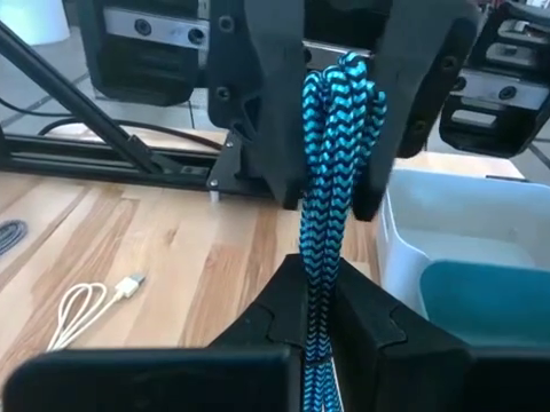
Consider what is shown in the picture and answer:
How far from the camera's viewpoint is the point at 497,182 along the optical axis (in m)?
0.40

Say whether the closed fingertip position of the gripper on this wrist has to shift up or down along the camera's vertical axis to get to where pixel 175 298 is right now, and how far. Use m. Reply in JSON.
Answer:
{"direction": "down", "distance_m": 0.068}

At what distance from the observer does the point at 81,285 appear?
0.35 metres

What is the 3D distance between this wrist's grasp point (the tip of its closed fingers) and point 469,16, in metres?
0.10

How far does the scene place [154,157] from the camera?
48.2 cm

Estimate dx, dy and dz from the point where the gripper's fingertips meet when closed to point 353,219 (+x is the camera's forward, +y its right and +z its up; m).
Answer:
(0.356, 0.086, 0.003)

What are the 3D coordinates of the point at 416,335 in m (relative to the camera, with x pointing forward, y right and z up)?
(0.062, 0.024, -0.022)

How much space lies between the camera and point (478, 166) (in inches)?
23.37

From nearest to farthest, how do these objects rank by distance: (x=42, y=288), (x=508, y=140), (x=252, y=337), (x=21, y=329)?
(x=252, y=337) < (x=508, y=140) < (x=21, y=329) < (x=42, y=288)

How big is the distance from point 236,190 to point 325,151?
0.39 meters

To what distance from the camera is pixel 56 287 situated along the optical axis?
0.35 metres

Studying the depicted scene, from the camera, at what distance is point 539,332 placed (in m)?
0.32

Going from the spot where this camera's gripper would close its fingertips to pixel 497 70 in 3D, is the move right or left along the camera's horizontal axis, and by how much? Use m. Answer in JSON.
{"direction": "right", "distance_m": 0.073}

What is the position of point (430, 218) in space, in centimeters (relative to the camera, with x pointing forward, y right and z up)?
(43.3, 18.1, -1.4)

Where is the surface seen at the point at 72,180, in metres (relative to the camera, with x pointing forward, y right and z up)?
(0.499, -0.269, 0.034)

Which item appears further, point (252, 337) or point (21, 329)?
point (21, 329)

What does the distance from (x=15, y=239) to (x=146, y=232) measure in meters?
0.13

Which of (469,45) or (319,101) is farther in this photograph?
(469,45)

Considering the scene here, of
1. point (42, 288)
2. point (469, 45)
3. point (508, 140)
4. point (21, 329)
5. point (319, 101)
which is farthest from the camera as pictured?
point (42, 288)

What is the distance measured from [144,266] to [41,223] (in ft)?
0.47

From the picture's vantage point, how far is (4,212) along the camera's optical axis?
1.437ft

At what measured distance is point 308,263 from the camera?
9.0 cm

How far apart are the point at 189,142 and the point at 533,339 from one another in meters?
0.50

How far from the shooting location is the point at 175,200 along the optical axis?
476mm

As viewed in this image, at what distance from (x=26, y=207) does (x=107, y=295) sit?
188 millimetres

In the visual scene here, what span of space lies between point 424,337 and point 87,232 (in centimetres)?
42.5
